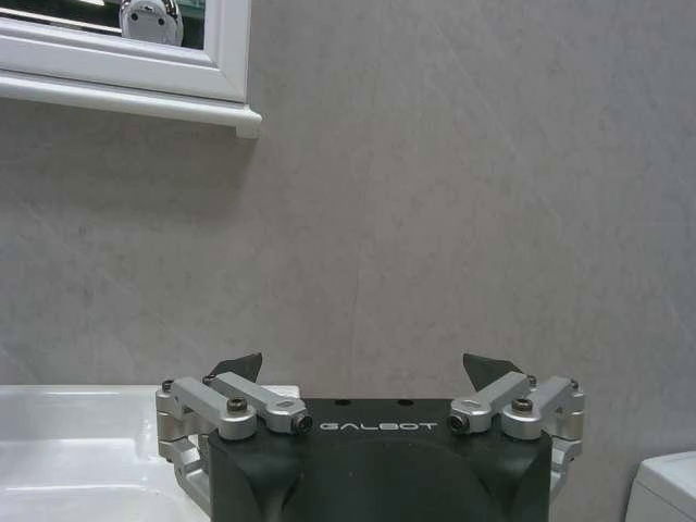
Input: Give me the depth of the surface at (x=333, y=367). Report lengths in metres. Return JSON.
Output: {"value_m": 0.672}
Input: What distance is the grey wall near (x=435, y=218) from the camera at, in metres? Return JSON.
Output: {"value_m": 0.673}
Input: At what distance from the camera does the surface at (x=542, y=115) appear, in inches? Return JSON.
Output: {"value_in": 27.1}
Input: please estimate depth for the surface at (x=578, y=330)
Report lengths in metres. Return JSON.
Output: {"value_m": 0.763}
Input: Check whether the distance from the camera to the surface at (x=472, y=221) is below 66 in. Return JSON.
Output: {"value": true}
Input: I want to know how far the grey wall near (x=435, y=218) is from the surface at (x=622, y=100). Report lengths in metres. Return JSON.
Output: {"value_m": 0.395}
